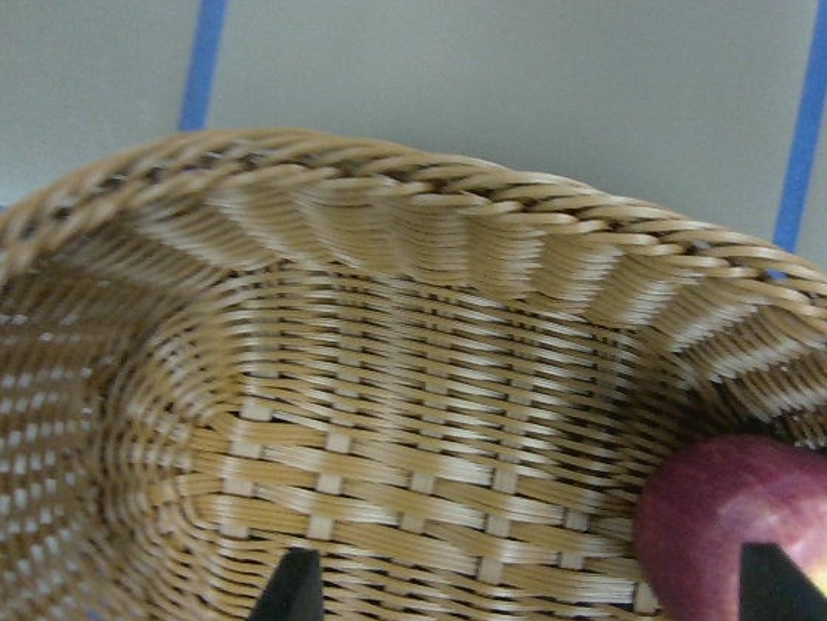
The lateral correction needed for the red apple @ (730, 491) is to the right.
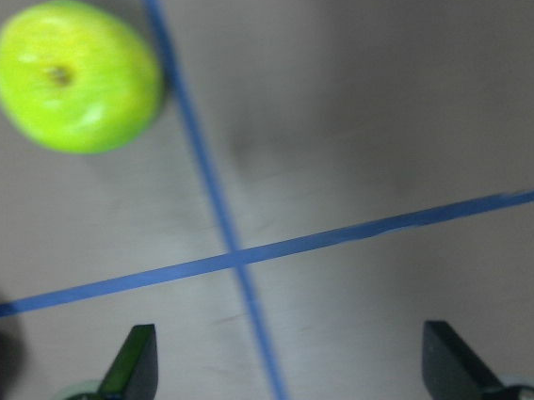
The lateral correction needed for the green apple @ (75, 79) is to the left.
